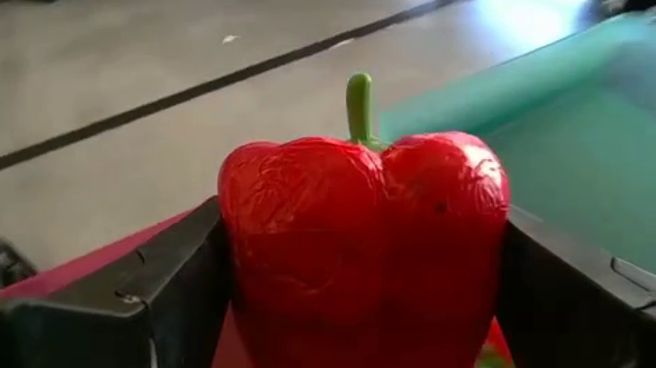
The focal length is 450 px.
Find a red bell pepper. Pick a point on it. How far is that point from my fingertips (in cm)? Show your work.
Where the fingertips would meet: pixel (358, 223), depth ≈ 11.0 cm
Red bell pepper: pixel (366, 230), depth ≈ 8.5 cm
Ahead = object depth − fingertip depth = 8.5 − 11.0 = -2.5 cm
Right of the fingertips ≈ -0.1 cm
Down from the fingertips ≈ -0.3 cm
Total distance = √(ahead² + right² + down²) = √((-2.5)² + (-0.1)² + (-0.3)²) = 2.5 cm
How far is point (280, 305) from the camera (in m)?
0.09
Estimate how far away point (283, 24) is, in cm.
200.6
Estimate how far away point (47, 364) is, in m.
0.04
